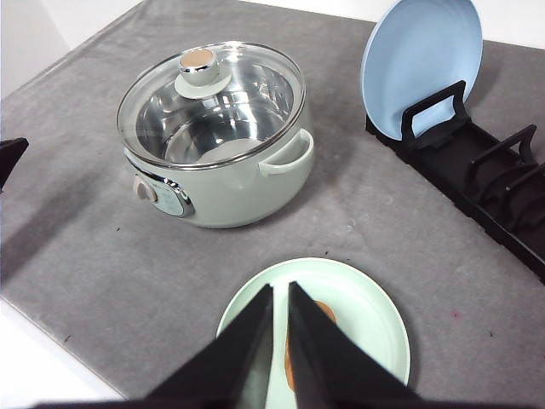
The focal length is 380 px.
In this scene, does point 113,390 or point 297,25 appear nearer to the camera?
point 113,390

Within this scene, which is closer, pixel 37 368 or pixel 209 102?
pixel 37 368

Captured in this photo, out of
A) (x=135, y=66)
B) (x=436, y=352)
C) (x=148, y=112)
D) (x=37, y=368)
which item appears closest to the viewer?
(x=436, y=352)

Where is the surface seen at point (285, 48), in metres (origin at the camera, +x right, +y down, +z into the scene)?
(0.012, -0.314, 0.782)

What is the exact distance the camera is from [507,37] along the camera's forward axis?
68.9 centimetres

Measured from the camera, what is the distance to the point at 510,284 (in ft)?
1.421

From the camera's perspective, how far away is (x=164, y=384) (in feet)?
0.207

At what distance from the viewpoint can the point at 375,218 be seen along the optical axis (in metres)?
0.508

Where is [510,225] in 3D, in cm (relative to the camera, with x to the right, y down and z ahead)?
(26.6, 2.5, 44.7)

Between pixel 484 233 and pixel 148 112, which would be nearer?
pixel 484 233

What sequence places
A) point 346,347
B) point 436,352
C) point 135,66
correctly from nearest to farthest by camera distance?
point 346,347 < point 436,352 < point 135,66

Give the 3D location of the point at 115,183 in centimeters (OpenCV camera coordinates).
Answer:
(-26.0, -3.1, 61.2)

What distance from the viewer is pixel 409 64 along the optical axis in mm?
531

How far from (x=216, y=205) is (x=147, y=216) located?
15.6cm

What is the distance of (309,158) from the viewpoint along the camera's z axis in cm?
45.0

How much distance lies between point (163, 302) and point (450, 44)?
0.518 meters

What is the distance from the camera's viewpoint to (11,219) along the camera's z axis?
59.6cm

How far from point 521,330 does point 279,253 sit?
0.909 ft

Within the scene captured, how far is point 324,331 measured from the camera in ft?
0.273

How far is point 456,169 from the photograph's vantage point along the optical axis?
1.732ft

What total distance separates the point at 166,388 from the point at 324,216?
0.466 meters

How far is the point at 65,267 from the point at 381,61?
506 millimetres

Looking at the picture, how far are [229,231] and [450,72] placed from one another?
1.282 ft
